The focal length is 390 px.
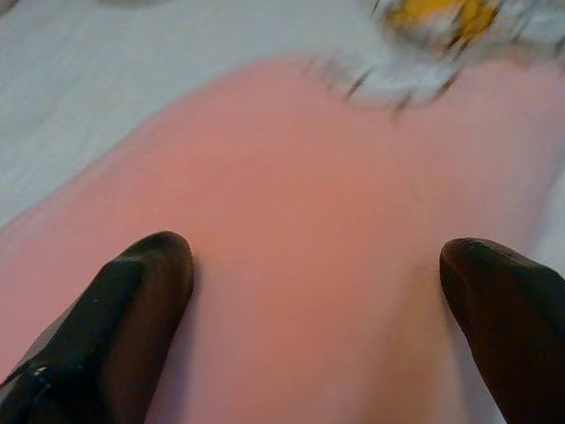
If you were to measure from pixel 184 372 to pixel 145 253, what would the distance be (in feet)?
0.097

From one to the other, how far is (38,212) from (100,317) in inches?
3.37

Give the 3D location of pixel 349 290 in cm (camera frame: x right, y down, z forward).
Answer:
(1.7, 2.1, 10.1)

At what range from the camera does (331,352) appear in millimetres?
91

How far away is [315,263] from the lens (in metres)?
0.106

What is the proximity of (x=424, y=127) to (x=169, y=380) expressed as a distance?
0.414 ft

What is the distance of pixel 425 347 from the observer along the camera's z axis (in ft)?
0.309

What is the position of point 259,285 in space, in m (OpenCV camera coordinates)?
(-0.006, 0.019, 0.103)

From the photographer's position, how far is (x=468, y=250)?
0.291 ft

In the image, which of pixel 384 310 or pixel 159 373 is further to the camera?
pixel 384 310

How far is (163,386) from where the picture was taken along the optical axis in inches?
3.46

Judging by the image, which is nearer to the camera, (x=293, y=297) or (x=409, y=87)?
(x=293, y=297)

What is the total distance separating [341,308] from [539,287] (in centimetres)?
4.4

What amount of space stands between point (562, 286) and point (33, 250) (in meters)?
0.135

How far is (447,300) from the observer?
0.326 feet

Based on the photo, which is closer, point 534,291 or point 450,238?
point 534,291

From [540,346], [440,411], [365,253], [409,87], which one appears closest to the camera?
[540,346]

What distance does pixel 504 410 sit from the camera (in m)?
0.077

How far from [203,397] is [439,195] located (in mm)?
91

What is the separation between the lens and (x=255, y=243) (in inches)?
4.39

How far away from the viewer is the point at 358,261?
0.106 meters

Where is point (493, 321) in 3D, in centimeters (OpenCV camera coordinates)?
(4.4, 2.3, 7.9)

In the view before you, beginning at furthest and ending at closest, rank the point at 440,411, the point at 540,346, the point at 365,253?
1. the point at 365,253
2. the point at 440,411
3. the point at 540,346
